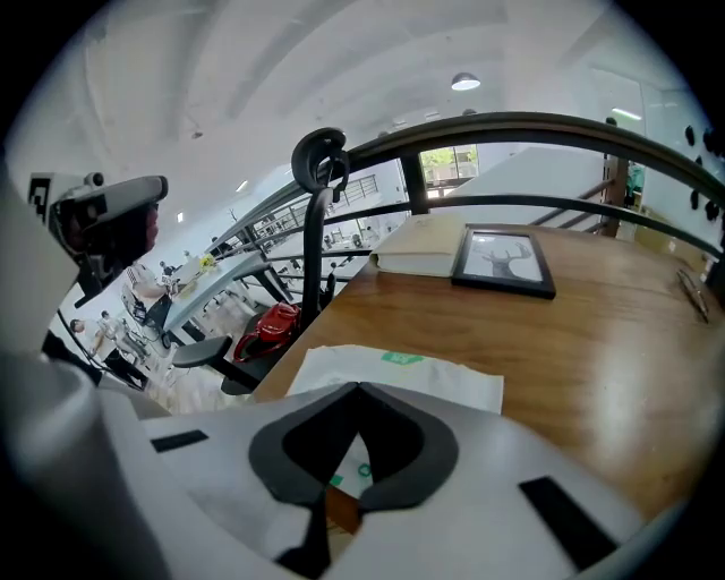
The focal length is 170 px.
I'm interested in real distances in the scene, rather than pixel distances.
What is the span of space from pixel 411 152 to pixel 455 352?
1.786 ft

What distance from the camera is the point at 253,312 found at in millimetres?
2217

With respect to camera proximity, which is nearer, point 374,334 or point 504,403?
point 504,403

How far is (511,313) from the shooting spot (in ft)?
0.574

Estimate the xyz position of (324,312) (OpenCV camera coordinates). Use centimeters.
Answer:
(-6.7, 3.0, 29.9)

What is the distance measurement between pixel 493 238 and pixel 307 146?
44.6cm

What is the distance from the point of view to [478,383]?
0.364ft

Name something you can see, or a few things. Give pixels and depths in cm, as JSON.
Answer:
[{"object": "pack", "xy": [424, 381], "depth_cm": 12.7}]

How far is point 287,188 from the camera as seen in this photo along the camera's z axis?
735 millimetres

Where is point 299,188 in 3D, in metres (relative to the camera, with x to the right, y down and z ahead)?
(-0.289, -0.492, 0.687)

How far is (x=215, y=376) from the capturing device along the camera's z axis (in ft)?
4.673

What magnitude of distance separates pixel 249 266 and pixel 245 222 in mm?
425

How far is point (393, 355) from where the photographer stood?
155 millimetres

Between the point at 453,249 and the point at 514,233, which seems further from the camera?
the point at 514,233

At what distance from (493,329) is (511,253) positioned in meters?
0.172

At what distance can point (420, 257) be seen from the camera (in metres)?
0.274

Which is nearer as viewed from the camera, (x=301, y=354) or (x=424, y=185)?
(x=301, y=354)

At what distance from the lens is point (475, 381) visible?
0.372ft
